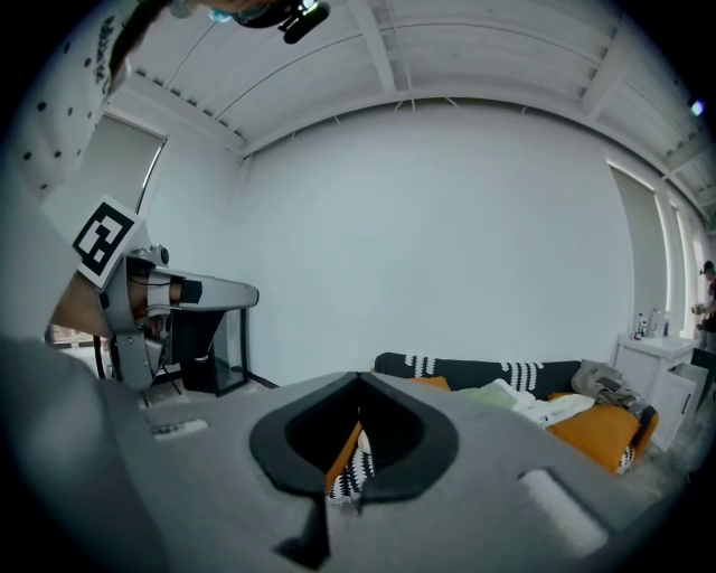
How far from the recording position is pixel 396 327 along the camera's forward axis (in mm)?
1027

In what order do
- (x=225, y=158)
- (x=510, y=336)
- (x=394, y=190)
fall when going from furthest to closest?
(x=225, y=158) → (x=394, y=190) → (x=510, y=336)

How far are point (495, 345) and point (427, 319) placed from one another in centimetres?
44.7

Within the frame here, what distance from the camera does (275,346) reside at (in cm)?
134.2

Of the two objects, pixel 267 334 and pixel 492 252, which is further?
pixel 267 334

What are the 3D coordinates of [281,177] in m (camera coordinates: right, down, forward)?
(-0.807, -1.118, 1.440)

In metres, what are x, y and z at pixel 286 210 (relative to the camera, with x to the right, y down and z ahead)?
(-0.668, -0.693, 1.375)

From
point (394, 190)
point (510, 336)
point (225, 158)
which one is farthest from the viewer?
point (225, 158)

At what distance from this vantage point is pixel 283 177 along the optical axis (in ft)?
4.690

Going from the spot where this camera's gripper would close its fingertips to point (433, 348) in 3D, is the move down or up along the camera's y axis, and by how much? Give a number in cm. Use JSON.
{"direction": "down", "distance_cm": 31.7}

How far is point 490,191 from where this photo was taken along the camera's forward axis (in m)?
0.853

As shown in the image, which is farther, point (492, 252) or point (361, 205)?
point (361, 205)

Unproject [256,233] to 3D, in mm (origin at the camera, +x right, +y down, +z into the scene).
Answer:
(-1049, -547, 1499)

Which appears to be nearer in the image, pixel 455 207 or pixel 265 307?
pixel 455 207

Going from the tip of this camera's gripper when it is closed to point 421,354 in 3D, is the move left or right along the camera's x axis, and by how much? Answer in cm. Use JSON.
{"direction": "right", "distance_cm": 37.7}

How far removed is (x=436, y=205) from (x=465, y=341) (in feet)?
2.851

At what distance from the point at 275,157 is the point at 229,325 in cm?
188.5

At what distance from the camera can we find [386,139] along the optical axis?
110.3 cm

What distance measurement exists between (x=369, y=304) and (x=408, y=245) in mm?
455

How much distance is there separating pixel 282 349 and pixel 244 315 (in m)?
0.522

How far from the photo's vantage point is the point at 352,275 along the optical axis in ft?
3.728

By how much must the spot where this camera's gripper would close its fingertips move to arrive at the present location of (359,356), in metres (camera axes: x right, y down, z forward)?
(-0.003, 0.412, 0.988)

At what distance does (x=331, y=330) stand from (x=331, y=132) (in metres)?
1.810

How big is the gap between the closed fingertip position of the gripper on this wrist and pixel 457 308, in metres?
0.993

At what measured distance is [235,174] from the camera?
156.8cm

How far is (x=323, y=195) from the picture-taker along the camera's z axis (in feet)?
4.110

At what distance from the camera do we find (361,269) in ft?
3.667
